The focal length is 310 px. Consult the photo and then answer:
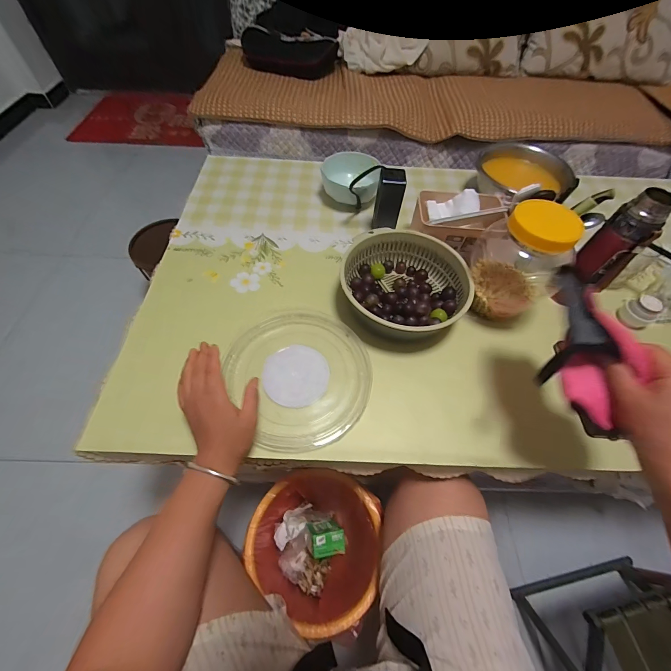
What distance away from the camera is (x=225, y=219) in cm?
71.1

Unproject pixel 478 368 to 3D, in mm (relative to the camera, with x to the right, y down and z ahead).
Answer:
(231, 54, 505)

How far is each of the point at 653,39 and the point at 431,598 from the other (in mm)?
2269

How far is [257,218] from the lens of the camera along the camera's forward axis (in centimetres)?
71.6

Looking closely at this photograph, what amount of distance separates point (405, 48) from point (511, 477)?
1621 mm

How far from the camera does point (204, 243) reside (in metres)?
0.67

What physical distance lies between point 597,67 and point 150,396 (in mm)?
2096

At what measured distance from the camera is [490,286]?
0.52m

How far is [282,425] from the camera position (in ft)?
1.52

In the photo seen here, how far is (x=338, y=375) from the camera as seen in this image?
51.4 centimetres

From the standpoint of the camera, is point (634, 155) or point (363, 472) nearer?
point (363, 472)

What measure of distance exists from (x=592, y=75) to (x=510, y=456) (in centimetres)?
182.4

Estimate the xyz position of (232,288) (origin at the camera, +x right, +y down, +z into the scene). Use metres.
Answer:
(-0.198, -0.091, 0.601)

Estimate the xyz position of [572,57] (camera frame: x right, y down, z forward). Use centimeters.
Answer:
(103.0, -120.6, 135.2)

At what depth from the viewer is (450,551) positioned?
0.44 meters

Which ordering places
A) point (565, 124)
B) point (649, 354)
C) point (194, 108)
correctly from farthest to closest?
point (565, 124) > point (194, 108) > point (649, 354)

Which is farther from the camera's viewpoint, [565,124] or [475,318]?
[565,124]

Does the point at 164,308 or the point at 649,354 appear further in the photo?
the point at 164,308

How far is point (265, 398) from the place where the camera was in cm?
48.5

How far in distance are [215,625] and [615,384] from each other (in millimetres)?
527

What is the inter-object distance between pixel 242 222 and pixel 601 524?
3.892ft

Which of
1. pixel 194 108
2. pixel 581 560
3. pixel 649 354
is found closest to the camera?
pixel 649 354

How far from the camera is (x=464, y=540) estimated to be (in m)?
0.45
